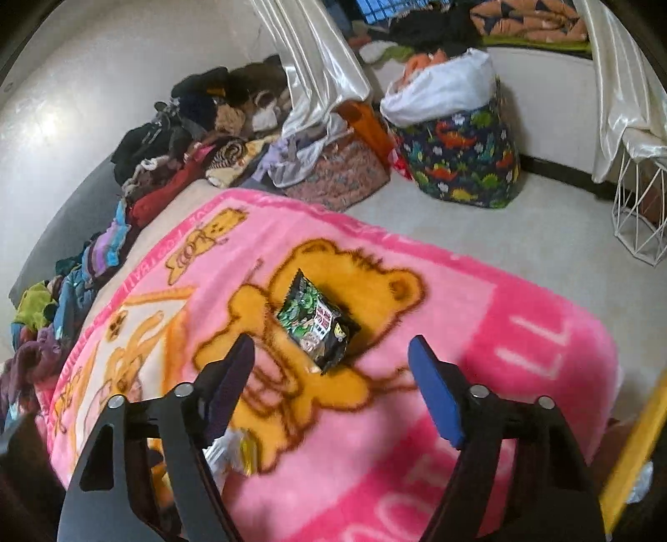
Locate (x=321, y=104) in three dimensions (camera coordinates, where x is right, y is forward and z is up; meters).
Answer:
(-0.063, 1.247, 0.978)

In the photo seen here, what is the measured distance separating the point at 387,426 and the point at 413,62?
107.4 cm

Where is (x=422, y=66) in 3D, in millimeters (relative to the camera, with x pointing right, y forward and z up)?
(323, 647, 740)

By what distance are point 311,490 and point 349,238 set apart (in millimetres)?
238

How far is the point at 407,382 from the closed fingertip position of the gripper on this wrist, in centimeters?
6.6

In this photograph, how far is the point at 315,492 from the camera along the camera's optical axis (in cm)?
11.8

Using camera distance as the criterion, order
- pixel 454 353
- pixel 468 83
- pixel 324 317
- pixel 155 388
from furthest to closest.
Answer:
pixel 468 83, pixel 155 388, pixel 324 317, pixel 454 353

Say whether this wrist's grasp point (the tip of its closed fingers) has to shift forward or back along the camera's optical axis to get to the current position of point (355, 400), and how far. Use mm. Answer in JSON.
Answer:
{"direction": "forward", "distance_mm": 32}

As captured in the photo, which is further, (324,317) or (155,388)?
(155,388)

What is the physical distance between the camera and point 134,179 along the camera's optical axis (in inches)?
43.14

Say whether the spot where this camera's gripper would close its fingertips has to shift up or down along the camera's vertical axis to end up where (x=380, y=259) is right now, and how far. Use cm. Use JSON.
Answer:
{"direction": "up", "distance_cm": 4.9}

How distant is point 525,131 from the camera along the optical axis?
790 millimetres

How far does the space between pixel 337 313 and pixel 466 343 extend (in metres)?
0.10

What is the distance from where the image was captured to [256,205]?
0.49 meters

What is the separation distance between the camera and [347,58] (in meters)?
1.05

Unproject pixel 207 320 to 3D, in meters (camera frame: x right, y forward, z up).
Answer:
(-0.142, 0.264, -0.054)

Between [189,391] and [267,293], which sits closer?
[189,391]

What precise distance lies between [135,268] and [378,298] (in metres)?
0.68

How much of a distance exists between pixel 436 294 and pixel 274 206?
0.32 m

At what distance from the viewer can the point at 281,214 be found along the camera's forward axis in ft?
1.19

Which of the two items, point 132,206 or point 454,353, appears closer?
point 454,353

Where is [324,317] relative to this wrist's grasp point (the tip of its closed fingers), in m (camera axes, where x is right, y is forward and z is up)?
(-0.006, 0.061, 0.003)

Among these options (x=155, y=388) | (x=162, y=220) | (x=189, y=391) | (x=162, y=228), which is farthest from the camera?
(x=162, y=220)

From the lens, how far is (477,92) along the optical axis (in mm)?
573

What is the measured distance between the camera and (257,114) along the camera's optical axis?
126.2 cm

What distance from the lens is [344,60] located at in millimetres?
1062

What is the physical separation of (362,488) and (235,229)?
1.383ft
